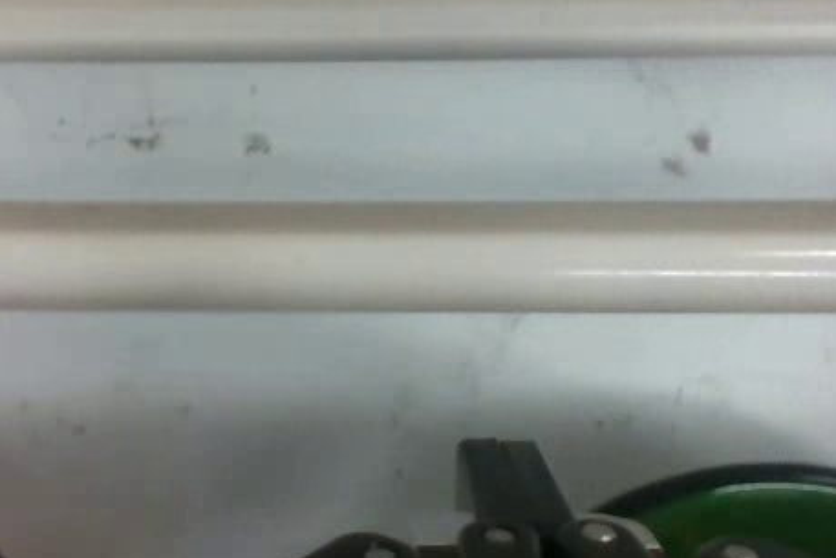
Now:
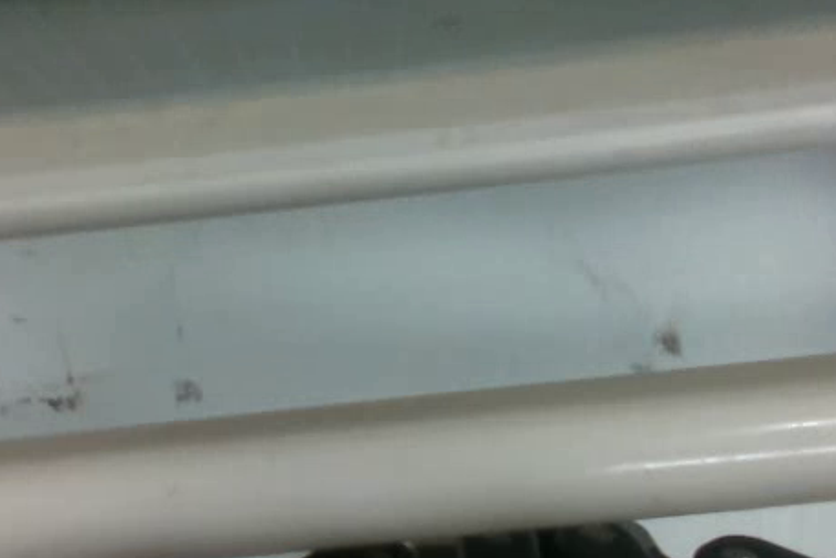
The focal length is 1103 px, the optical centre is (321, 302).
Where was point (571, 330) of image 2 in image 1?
[614, 121]
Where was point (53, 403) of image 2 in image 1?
[135, 141]
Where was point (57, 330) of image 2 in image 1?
[141, 76]
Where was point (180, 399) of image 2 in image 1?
[249, 150]
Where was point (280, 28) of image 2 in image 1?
out of view
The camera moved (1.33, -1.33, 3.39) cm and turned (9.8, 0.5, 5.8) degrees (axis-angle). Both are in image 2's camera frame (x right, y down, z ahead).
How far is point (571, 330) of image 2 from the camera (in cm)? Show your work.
Match in image 1: (614, 121)
Lens distortion: small
Corrected for the turn = (614, 121) rotated by (-9.8, -0.5, -5.8) degrees = (589, 284)
Shift in y = 284 - 330 = -46 px
Pixels from centre = 284 - 302 = -18 px
Depth = (focal length * move down - pixels from centre * move ahead) / shift = (1103 * (-1.33) - (-18) * 3.39) / (-46) = (-1466.99 - (-61.02)) / (-46) = -1405.97 / (-46) = 30.6 cm
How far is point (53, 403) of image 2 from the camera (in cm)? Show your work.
Match in image 1: (135, 141)
Lens distortion: small
Corrected for the turn = (135, 141) rotated by (-9.8, -0.5, -5.8) degrees = (121, 350)
Shift in x = 121 - 53 = 68 px
Pixels from centre = 121 - 321 = -200 px
Depth = (focal length * move right - pixels from centre * move ahead) / shift = (1103 * 1.33 - (-200) * 3.39) / 68 = (1466.99 - (-678)) / 68 = 2144.99 / 68 = 31.5 cm
